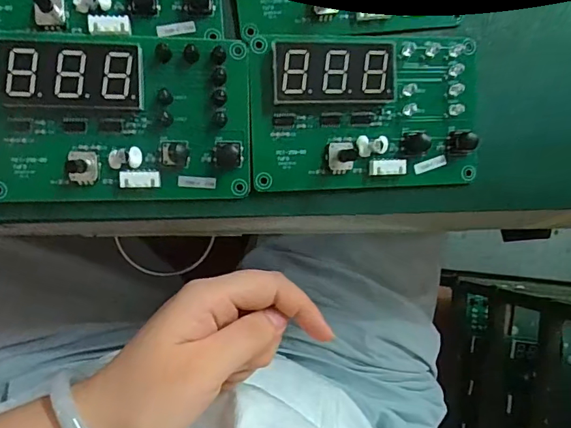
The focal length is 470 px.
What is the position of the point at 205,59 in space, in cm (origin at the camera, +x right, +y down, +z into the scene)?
(-3.9, -7.5, 23.0)

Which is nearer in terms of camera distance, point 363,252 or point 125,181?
point 125,181

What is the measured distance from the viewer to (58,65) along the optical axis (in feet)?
0.691

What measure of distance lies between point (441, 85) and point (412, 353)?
0.896 ft

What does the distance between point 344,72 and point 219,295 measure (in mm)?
127

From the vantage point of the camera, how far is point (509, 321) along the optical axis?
2.500ft

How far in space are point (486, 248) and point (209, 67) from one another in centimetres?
104.4

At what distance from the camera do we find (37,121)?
0.716 feet

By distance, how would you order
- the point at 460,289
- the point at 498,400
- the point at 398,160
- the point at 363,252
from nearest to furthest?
the point at 398,160 < the point at 363,252 < the point at 498,400 < the point at 460,289

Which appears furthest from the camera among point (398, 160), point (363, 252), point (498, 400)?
point (498, 400)

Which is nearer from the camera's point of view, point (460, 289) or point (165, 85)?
point (165, 85)

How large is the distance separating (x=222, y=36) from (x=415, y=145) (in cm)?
11.1

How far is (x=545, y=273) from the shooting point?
1.181m

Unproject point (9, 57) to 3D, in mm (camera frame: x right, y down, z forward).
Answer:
(-121, -68, 207)

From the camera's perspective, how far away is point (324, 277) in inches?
17.17

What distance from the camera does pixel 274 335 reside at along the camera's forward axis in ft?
0.815

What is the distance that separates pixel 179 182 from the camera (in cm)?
23.2

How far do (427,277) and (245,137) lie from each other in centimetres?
27.1

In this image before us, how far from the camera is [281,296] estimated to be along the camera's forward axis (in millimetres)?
249

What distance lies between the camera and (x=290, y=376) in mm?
364

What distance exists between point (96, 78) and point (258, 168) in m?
0.084

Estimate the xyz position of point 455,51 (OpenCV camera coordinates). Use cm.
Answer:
(9.0, -8.6, 25.0)
